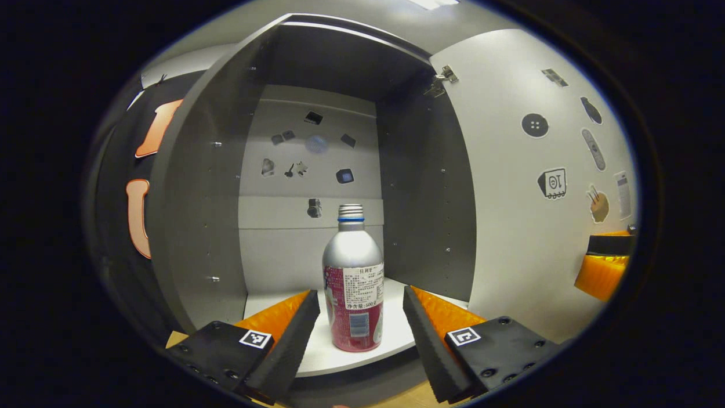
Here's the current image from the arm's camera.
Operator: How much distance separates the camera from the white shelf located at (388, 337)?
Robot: I'd estimate 0.183 meters.
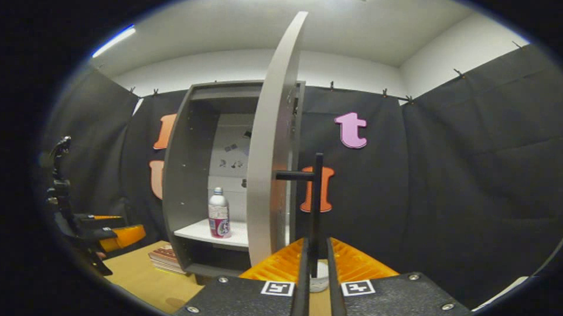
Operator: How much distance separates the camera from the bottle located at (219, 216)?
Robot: I'd estimate 0.230 meters.
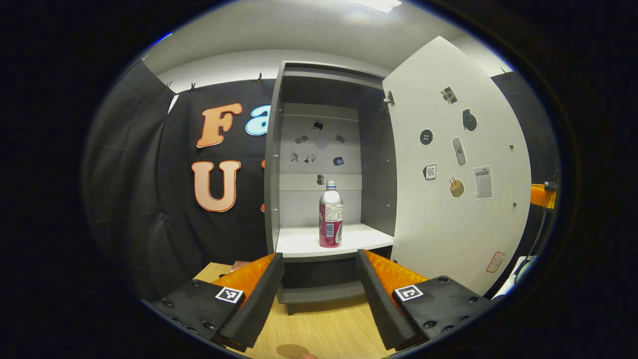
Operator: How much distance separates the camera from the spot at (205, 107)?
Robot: I'd estimate 0.725 meters.
